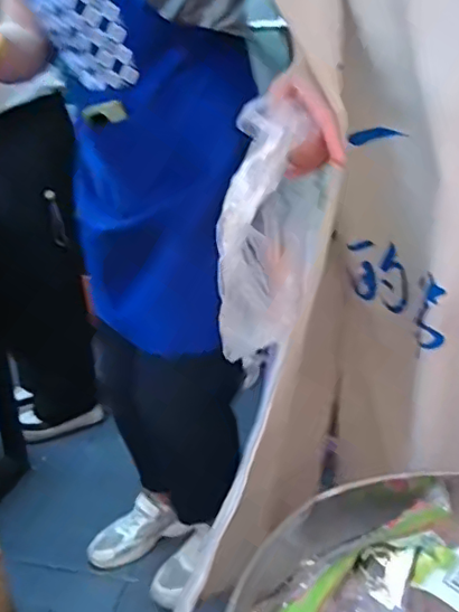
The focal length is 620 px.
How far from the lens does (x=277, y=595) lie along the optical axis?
62.5 centimetres

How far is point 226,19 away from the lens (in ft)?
2.773

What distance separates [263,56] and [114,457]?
3.224ft

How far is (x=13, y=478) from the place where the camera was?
1.576 m

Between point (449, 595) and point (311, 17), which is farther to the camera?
point (311, 17)

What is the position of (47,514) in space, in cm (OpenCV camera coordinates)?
(-41.5, 47.6, 143.8)

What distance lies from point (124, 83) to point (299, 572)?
0.652 meters

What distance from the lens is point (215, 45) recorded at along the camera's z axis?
854 millimetres

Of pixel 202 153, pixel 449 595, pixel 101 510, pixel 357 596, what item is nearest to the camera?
pixel 449 595

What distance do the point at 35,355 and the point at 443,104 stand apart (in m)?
1.290

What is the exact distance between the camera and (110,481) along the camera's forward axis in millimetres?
1442

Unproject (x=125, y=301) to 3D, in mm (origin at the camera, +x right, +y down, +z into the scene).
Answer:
(-157, -7, 956)

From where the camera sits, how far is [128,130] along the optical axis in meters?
0.884

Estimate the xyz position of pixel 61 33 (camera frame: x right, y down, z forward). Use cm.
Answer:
(-23.4, -38.1, 88.7)

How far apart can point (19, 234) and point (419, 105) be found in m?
1.139

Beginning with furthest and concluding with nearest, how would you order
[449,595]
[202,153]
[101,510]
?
[101,510] → [202,153] → [449,595]

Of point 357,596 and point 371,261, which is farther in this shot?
point 371,261

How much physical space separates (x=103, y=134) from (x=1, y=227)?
82.1cm

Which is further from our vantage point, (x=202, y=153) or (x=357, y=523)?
(x=202, y=153)

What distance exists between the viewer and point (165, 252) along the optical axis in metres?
0.931

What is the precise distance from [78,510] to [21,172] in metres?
0.823

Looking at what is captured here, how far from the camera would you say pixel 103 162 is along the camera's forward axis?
919mm

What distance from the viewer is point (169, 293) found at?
37.13 inches
